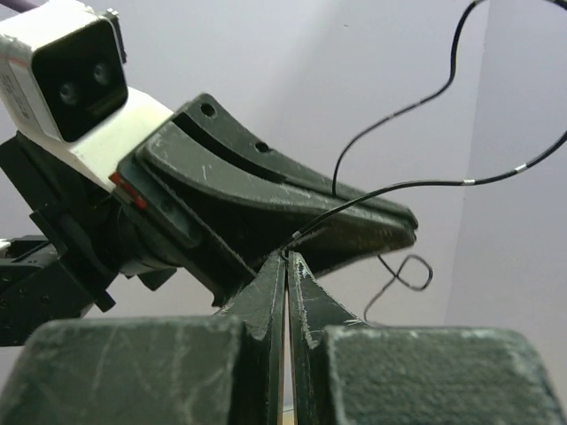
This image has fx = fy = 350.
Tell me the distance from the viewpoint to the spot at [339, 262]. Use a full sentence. The camera is separated from the spot at [339, 262] by 17.1 cm.
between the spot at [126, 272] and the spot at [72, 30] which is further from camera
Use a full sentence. Of the spot at [126, 272] and the spot at [72, 30], the one sitting further away is the spot at [126, 272].
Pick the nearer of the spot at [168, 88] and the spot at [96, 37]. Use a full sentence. Of the spot at [168, 88] and the spot at [96, 37], the one in front from the camera's view is the spot at [96, 37].
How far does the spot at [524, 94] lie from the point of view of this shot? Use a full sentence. The spot at [524, 94] sits 59.0 cm from the camera.
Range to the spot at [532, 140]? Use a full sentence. The distance between the lens and the spot at [532, 140] is 58.1 cm.
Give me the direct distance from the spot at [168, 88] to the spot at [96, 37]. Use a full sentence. From the spot at [168, 88] to the spot at [96, 37] it is 41.7 cm.
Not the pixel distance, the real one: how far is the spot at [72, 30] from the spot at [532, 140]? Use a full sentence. Going straight from the spot at [72, 30] to the spot at [532, 140] covers 67.0 cm.
